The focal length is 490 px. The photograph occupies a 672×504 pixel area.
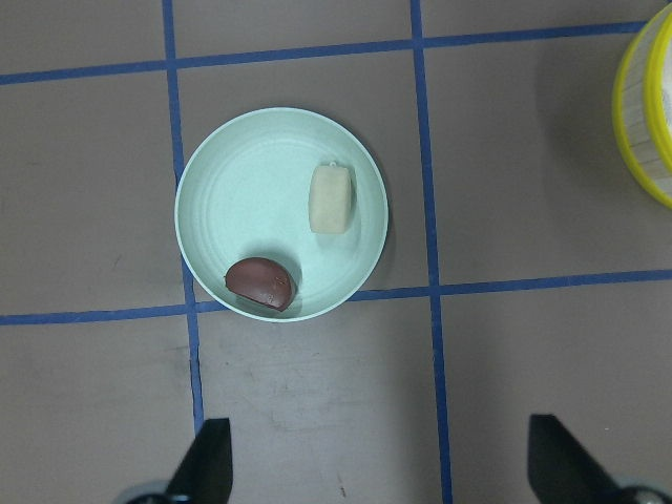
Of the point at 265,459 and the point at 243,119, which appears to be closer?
the point at 243,119

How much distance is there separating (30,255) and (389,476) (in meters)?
0.419

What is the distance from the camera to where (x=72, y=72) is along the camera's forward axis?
0.477 m

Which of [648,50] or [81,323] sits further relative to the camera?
[81,323]

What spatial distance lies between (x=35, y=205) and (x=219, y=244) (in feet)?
0.625

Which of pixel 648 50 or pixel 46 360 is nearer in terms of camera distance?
pixel 648 50

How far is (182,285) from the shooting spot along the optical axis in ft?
1.579

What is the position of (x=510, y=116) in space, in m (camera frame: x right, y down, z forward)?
(0.164, -0.130, 0.467)

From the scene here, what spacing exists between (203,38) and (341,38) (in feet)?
0.443

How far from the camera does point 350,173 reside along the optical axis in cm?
47.0

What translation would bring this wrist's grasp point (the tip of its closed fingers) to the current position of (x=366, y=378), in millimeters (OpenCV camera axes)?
(14, 67, 318)

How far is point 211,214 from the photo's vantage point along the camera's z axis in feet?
1.553

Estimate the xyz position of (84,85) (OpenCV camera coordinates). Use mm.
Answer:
(-252, -163, 477)

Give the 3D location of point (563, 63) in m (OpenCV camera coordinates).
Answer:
(0.213, -0.180, 0.463)

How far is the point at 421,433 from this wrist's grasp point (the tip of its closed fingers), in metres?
0.347

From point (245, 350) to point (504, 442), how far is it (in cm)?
27.1

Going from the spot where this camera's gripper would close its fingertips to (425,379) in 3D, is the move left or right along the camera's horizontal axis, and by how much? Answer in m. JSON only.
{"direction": "right", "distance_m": 0.072}

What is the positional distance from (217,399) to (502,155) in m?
0.368

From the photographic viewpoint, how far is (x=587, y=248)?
0.469 meters

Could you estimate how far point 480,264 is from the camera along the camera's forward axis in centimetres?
47.3

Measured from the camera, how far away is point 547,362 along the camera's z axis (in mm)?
473

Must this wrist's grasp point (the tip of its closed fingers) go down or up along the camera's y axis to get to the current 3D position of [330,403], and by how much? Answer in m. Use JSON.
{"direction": "down", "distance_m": 0.093}

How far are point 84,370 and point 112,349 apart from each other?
3.6cm

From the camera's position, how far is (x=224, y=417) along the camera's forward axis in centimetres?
48.4

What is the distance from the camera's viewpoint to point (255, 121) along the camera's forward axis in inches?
17.87
